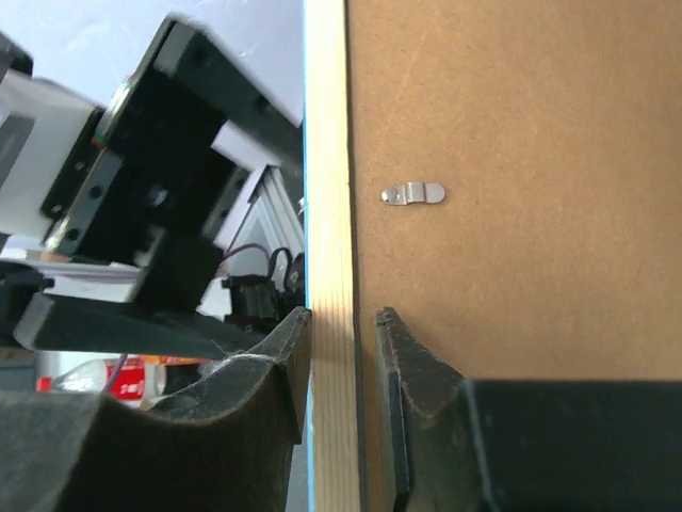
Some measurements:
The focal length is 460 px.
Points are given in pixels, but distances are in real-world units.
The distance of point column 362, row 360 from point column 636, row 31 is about 19.1 centimetres.
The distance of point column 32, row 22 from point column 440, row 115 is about 60.5 centimetres.
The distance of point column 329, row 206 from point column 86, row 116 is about 10.6 centimetres.
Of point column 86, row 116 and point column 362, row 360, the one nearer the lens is point column 362, row 360.
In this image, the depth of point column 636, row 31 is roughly 19.9 centimetres.
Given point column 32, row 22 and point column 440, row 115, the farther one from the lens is point column 32, row 22.
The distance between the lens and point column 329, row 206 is 15.9 centimetres.
